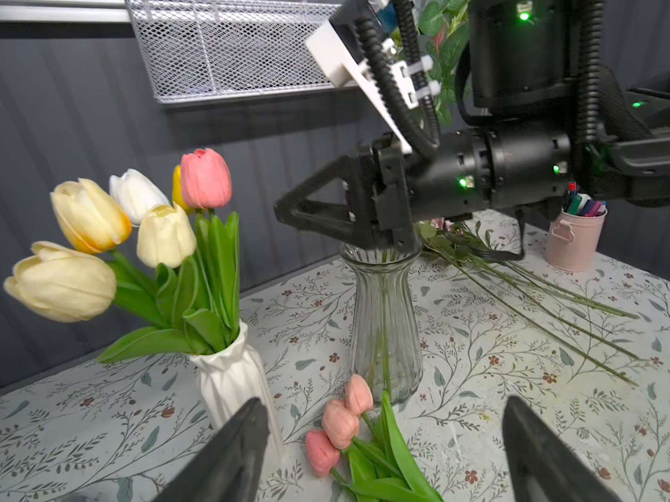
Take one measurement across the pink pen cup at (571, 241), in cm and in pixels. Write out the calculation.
True span ≈ 11.1 cm
Opposite edges: (564, 270), (579, 216)
Apparent span = √((579 - 564)² + (270 - 216)²) = 56 px
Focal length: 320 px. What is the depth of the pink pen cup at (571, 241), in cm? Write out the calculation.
Distance from the camera = focal length × true span / apparent span = 320 × 11.1 / 56 = 63.4 cm
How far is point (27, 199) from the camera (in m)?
0.430
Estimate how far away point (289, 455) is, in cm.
38.2
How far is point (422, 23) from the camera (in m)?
0.358
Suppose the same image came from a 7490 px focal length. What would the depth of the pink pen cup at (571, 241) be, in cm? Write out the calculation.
Distance from the camera = focal length × true span / apparent span = 7490 × 11.1 / 56 = 1484.6 cm
